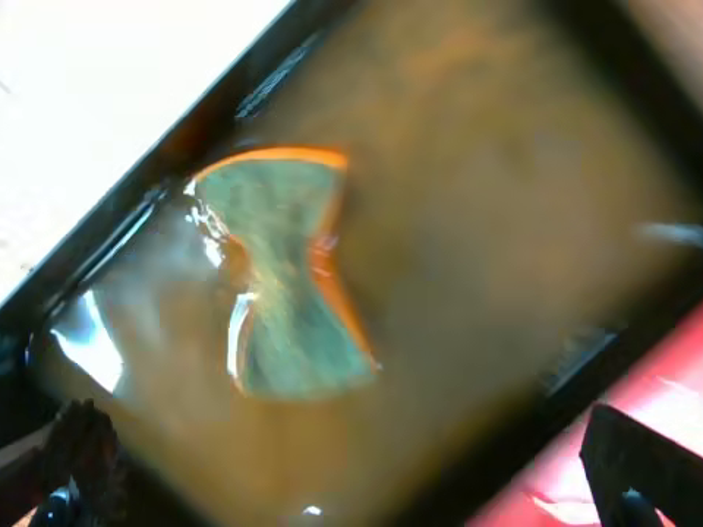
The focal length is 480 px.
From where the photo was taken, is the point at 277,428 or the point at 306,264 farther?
the point at 277,428

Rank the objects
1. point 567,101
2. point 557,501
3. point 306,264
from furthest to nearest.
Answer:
point 557,501, point 567,101, point 306,264

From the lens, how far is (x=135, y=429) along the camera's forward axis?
0.207 meters

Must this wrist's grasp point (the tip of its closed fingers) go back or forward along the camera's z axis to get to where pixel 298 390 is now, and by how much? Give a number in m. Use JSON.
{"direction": "forward", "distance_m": 0.089}

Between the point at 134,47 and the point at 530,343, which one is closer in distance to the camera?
the point at 134,47

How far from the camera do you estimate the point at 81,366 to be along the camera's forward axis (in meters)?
0.200

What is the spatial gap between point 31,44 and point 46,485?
0.586 feet

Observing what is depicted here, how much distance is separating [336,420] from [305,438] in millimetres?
16

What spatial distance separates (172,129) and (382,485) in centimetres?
17.7

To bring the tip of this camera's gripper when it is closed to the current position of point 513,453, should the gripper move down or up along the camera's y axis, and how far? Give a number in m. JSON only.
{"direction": "down", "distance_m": 0.048}

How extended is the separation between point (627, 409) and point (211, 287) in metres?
0.202

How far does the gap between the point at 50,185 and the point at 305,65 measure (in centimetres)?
11.4

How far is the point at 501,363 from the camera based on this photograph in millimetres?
216

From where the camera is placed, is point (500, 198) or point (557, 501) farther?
point (557, 501)

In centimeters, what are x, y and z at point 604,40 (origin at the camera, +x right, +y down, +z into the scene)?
(9.9, -8.8, 18.5)

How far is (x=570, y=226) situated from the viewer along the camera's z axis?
208mm

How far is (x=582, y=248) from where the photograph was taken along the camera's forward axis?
0.210 meters

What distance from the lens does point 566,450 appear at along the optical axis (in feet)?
0.741

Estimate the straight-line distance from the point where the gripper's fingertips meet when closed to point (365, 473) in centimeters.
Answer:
13.9

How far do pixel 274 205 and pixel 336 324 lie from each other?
0.050 m

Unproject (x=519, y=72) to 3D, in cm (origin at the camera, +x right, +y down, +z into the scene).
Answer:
(6.9, -7.9, 19.6)

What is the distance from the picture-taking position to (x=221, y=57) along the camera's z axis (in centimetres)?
19.0

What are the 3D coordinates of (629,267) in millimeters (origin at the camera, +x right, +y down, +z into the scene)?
(125, 2, 213)

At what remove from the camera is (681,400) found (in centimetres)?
22.9

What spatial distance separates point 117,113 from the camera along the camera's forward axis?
190mm

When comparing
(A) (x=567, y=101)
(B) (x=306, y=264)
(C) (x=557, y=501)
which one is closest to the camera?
(B) (x=306, y=264)

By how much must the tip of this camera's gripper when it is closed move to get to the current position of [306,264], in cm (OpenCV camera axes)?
(-1.5, -3.4, 8.2)
